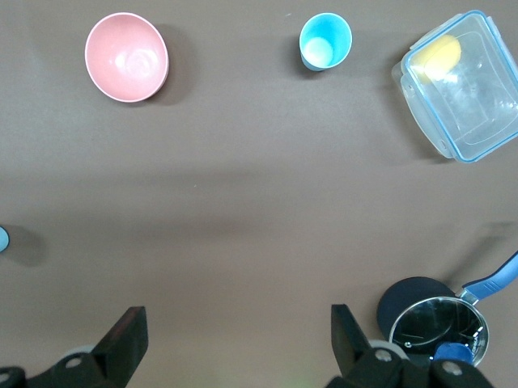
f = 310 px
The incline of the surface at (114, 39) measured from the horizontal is 42°.
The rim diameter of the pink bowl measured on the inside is 12.4 cm.
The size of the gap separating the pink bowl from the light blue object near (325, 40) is 21.7 cm.
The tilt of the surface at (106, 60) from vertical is 44°.
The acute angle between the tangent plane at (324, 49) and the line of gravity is 89°.
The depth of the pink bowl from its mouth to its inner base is 4.0 cm.
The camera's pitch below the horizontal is 78°.
